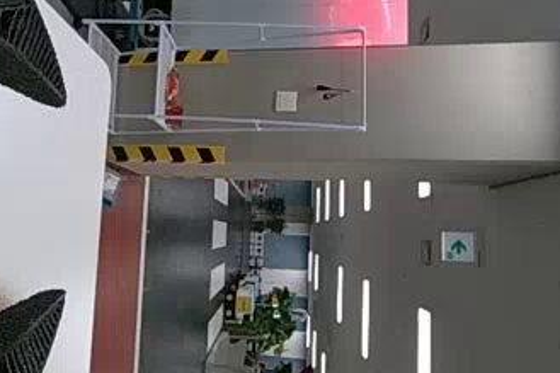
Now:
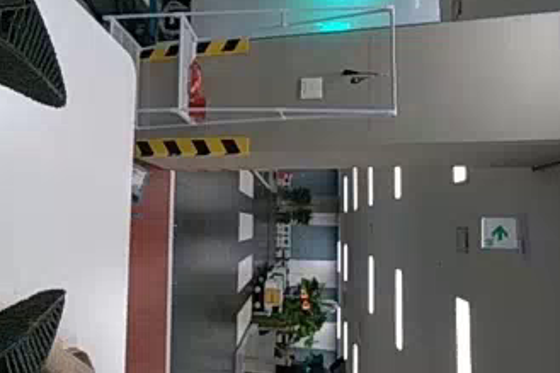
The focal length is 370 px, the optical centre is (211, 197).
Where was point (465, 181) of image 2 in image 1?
[429, 196]
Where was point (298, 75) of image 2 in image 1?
[274, 88]
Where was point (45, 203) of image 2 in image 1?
[14, 208]
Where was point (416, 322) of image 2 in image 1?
[381, 332]
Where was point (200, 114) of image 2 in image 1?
[176, 122]
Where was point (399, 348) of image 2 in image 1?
[364, 357]
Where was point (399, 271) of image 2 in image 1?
[366, 282]
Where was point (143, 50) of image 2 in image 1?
[122, 55]
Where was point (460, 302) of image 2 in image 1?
[422, 312]
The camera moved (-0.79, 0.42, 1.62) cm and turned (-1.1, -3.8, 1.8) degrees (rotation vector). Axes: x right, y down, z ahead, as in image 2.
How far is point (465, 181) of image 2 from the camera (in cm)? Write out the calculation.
Same point in image 1: (429, 196)
Lens distortion: small
Without the rotation = (429, 196) rotated by (1.1, 3.8, -1.8) degrees = (463, 181)
Disparity in x = 463 - 465 = -2 px, too small to triangulate
Depth: about 364.2 cm
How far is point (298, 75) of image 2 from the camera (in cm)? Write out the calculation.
Same point in image 1: (274, 88)
Lens distortion: small
Without the rotation = (274, 88) rotated by (1.1, 3.8, -1.8) degrees = (296, 76)
Disparity in x = 296 - 298 = -2 px, too small to triangulate
Depth: about 219.2 cm
